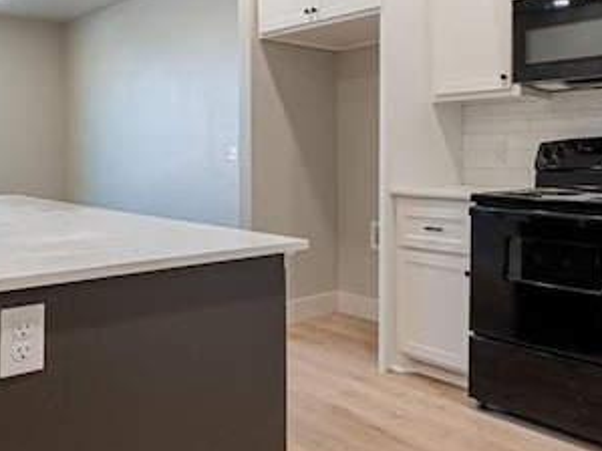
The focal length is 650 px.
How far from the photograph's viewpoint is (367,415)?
8.98 ft

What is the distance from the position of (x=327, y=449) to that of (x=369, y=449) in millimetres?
152

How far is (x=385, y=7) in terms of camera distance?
3.02 meters

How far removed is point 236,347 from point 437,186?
2030 mm

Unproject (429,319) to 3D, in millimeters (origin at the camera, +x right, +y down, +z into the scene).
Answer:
(604, 427, 3076)

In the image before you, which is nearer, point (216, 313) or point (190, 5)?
point (216, 313)

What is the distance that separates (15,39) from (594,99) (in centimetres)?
658

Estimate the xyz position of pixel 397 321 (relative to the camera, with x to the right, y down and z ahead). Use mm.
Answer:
(475, 456, 3223)

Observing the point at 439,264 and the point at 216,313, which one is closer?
the point at 216,313

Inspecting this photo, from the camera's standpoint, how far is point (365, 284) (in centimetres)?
421

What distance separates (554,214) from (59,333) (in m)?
1.79

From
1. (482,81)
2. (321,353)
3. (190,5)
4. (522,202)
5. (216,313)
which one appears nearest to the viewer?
(216,313)

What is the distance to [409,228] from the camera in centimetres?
313

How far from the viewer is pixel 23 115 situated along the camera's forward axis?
7484 mm

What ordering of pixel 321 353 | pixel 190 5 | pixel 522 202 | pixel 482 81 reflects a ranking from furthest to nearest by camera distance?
1. pixel 190 5
2. pixel 321 353
3. pixel 482 81
4. pixel 522 202

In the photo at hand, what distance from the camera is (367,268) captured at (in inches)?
165

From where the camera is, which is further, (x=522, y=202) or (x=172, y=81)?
(x=172, y=81)

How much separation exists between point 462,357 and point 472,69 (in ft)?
4.36

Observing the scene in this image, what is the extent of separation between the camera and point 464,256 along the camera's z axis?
9.54 feet

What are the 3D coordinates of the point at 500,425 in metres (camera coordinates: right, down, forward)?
(0.78, 0.77, 2.61)

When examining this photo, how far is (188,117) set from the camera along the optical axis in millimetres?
5695

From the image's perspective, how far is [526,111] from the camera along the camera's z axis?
3.11 metres

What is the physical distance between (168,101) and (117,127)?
3.48 feet
